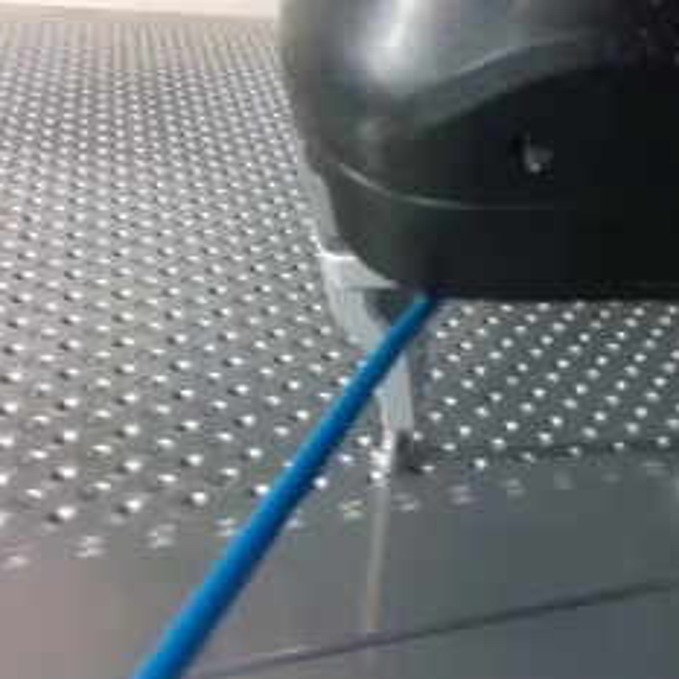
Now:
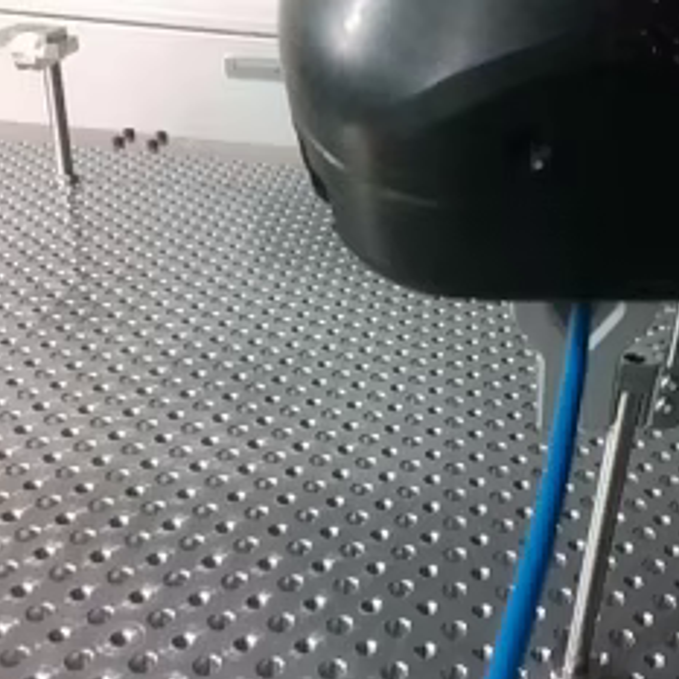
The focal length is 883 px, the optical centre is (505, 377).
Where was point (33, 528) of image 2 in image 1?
out of view
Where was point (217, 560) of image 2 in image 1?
[9, 410]
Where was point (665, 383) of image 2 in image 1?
hidden
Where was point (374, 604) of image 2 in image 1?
[189, 425]
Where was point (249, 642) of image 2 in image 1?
[67, 474]
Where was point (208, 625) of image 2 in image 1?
[18, 466]
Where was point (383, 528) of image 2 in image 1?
[181, 361]
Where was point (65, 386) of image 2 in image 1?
out of view
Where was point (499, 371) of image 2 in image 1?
[267, 212]
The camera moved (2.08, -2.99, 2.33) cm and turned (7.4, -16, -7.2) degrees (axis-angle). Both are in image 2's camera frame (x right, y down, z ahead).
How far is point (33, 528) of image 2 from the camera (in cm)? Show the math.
Match in image 1: out of view, so can't triangulate
Depth: about 33.7 cm
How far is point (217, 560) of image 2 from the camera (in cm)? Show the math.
Match in image 1: (9, 410)
Lens distortion: small
Corrected for the turn = (9, 410) rotated by (-7.4, 16, 7.2) degrees = (286, 474)
Disparity in y = 474 - 560 = -86 px
Pixels from centre = 474 - 377 = 97 px
Depth = (focal length * move down - pixels from centre * move ahead) / disparity = (883 * (-2.99) - 97 * 2.33) / (-86) = (-2640.17 - 226.01) / (-86) = -2866.18 / (-86) = 33.3 cm
